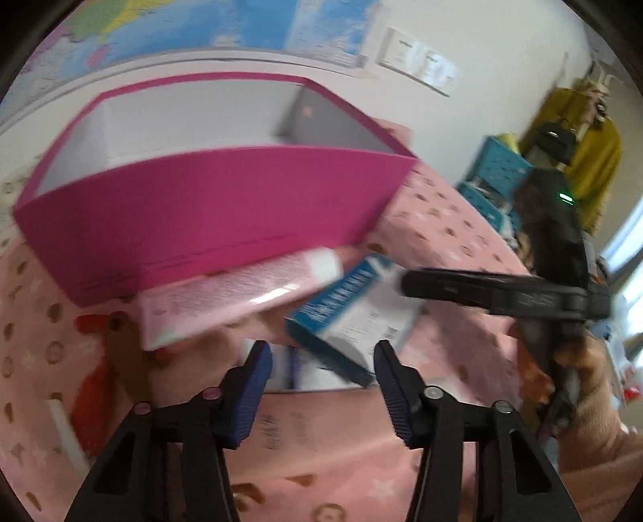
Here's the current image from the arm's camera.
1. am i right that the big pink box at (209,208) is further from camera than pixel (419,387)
Yep.
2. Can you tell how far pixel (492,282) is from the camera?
11.7 centimetres.
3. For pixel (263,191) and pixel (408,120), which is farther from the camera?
Pixel (408,120).
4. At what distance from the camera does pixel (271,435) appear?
11.2 centimetres.
